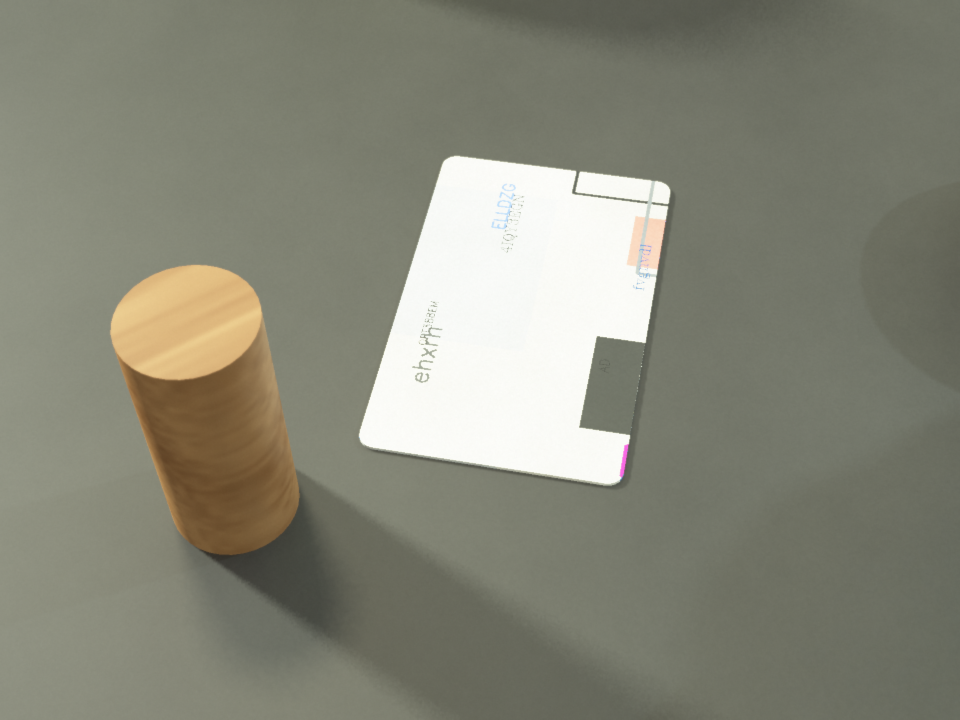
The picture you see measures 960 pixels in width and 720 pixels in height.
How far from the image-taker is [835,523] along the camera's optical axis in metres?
0.276

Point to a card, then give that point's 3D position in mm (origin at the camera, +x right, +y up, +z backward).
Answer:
[522, 322], at (9, 8, -308)

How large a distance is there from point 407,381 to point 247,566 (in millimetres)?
52

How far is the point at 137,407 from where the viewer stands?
0.806 feet

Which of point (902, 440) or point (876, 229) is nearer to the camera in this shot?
point (902, 440)

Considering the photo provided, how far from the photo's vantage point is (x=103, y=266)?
12.67 inches

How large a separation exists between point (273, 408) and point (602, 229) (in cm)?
10.4

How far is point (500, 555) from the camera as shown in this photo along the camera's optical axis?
10.76 inches

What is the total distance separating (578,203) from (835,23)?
0.312ft

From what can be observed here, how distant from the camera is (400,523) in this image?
0.278m

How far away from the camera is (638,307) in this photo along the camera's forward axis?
1.018 feet

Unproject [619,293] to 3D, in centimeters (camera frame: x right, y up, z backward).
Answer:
(3.1, 1.5, -31.3)

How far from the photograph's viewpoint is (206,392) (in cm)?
23.5

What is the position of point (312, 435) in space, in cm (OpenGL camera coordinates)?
(-3.4, -1.5, -29.2)

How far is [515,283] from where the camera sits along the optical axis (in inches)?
12.42

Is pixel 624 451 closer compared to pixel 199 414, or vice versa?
pixel 199 414
